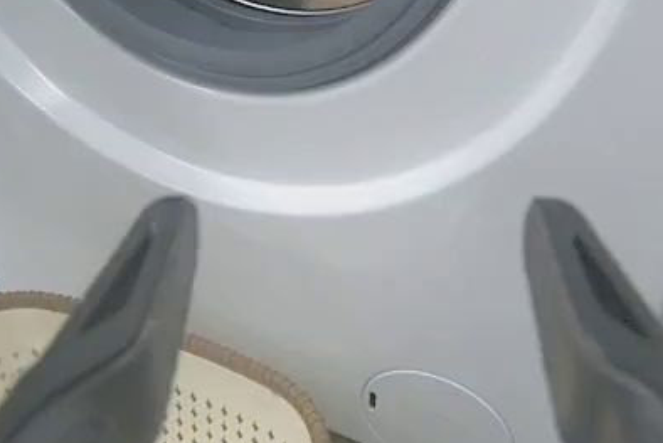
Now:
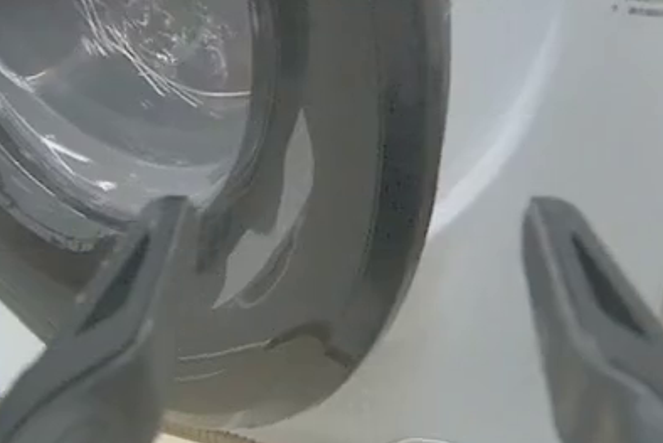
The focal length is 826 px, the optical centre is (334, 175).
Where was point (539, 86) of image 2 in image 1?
[591, 43]
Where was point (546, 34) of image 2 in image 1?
out of view
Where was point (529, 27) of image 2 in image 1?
out of view
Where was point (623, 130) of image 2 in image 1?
out of view
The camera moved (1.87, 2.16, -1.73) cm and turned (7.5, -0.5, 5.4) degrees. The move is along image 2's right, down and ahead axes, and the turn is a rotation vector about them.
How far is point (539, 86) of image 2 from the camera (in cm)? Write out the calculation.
In image 1: (591, 43)
Lens distortion: small
Without the rotation = (591, 43) rotated by (-7.5, 0.5, -5.4) degrees = (587, 128)
Disparity in x = 587 - 539 = 48 px
Pixels from centre = 587 - 334 = 253 px
Depth = (focal length * move right - pixels from centre * move ahead) / disparity = (826 * 1.87 - 253 * (-1.73)) / 48 = (1544.62 - (-437.69)) / 48 = 1982.31 / 48 = 41.3 cm
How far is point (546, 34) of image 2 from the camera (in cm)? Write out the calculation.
In image 1: out of view, so can't triangulate
Depth ≈ 40.2 cm
